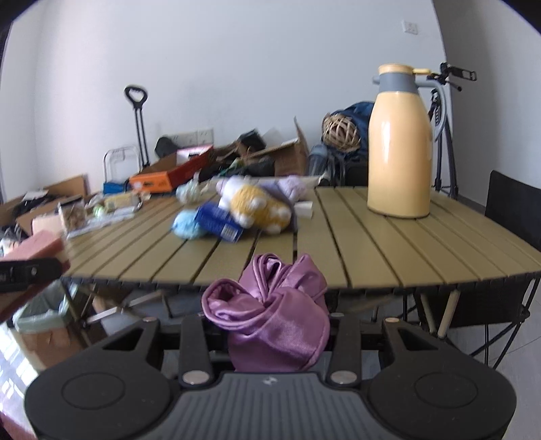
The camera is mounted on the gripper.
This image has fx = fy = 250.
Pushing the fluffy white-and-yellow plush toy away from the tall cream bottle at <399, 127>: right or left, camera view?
Left
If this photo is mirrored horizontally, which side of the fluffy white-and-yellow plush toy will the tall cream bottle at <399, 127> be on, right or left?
Left
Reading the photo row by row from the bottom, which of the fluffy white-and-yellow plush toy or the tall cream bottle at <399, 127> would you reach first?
The fluffy white-and-yellow plush toy
